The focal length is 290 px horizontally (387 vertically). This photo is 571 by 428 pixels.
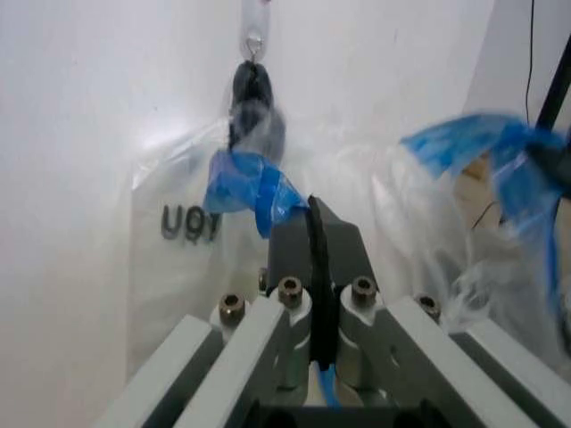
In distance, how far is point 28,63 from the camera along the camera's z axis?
314mm

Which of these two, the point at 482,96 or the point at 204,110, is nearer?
the point at 204,110

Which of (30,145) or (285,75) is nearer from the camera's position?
(30,145)

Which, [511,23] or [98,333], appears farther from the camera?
[511,23]

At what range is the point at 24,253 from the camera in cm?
36.5

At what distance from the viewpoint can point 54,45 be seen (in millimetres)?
318

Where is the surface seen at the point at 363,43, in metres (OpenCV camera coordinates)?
(0.135, -0.215, 0.485)

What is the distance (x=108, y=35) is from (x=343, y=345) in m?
0.379

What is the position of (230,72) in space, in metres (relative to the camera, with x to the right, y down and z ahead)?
(-0.074, -0.149, 0.407)

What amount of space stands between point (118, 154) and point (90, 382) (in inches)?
11.27

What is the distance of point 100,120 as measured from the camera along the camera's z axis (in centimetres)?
35.8

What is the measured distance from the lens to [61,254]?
38.3 cm

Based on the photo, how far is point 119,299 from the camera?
1.428 ft

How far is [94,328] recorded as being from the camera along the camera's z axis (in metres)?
0.432

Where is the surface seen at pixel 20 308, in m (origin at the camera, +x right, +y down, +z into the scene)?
(-0.350, 0.095, 0.382)

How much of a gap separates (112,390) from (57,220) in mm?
238

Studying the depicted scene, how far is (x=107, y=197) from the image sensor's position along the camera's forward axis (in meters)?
0.387

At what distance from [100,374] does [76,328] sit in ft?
0.253

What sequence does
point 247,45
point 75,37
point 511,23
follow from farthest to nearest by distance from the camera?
point 511,23 → point 247,45 → point 75,37

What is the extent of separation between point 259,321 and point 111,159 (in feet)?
1.233

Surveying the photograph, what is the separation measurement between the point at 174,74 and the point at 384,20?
35.0 centimetres

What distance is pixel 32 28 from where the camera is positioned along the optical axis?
307mm

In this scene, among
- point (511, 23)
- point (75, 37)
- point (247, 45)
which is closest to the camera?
point (75, 37)
